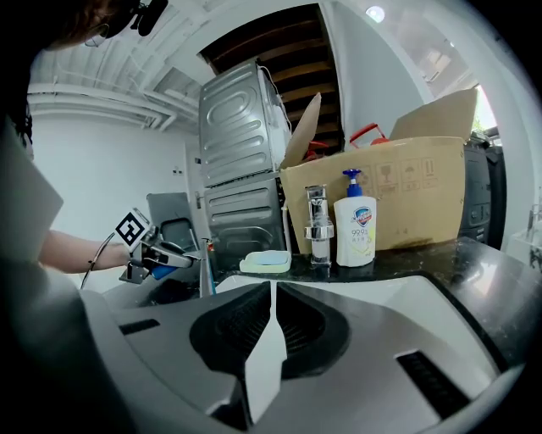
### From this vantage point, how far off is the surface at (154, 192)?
About 59.1 inches

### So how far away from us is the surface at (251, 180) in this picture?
About 25.7 inches

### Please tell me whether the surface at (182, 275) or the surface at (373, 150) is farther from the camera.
The surface at (182, 275)

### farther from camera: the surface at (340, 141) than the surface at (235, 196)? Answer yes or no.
Yes

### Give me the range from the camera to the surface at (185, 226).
About 71.6 inches

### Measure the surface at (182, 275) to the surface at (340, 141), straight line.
About 96.7 inches

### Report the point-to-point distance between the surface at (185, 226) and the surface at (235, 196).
About 64.7 inches

